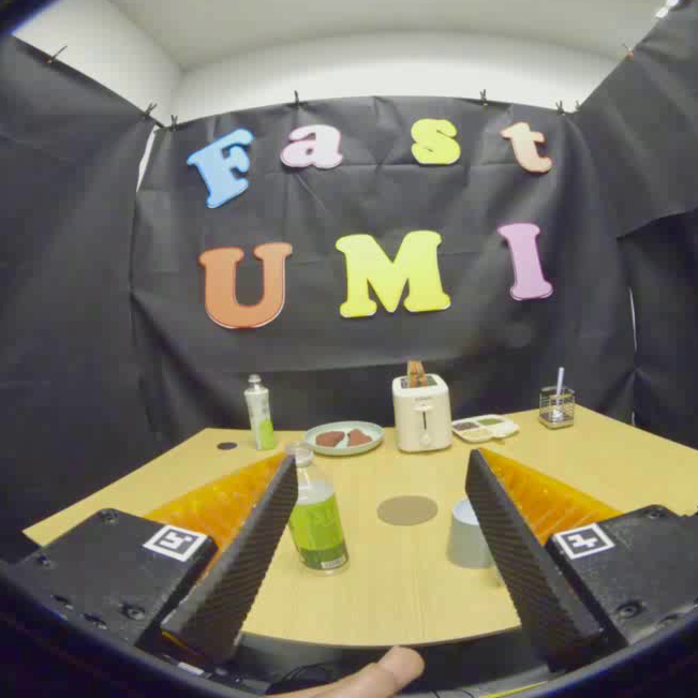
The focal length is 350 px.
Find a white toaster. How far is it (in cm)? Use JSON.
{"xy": [421, 412], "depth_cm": 72.8}
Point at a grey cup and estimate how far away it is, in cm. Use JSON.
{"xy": [472, 535], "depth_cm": 29.1}
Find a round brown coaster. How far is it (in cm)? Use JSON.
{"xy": [406, 510], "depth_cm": 46.2}
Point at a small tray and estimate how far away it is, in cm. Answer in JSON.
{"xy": [485, 427], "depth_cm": 80.6}
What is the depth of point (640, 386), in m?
1.007
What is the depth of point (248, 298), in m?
1.037
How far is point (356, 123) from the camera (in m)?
1.131
